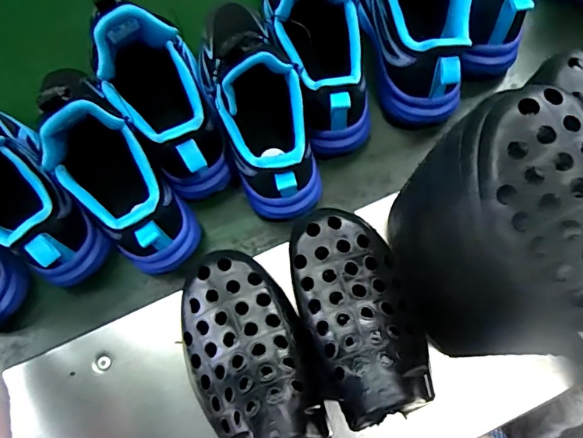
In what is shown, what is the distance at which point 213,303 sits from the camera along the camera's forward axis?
12.63 inches

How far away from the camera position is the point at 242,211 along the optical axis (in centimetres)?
51.4

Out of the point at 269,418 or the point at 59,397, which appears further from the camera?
the point at 59,397

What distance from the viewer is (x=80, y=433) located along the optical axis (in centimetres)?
41.7

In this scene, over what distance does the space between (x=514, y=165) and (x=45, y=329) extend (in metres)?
0.448

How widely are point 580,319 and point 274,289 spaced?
18.7cm

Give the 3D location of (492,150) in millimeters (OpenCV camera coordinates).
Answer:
(116, -39, 273)

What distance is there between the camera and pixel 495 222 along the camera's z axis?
0.906 feet

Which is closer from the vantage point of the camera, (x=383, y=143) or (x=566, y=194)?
(x=566, y=194)

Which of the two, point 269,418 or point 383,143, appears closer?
point 269,418

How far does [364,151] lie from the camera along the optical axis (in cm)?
52.3

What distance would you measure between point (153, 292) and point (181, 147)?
0.161 m

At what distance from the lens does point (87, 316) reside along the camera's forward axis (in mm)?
481

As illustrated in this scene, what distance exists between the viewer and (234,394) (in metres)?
0.292

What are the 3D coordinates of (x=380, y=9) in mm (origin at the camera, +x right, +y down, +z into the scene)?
(87, -200, 481)

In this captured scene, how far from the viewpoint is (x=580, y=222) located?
24.9 centimetres

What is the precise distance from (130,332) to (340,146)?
27.3cm

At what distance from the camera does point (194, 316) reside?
12.71 inches

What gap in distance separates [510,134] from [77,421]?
41.9cm

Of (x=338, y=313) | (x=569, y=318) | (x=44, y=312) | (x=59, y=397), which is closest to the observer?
(x=569, y=318)

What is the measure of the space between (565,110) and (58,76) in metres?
0.483

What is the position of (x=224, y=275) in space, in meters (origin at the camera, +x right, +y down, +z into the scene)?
(-0.046, 0.040, 0.324)

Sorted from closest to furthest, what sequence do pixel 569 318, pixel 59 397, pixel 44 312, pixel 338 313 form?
pixel 569 318, pixel 338 313, pixel 59 397, pixel 44 312
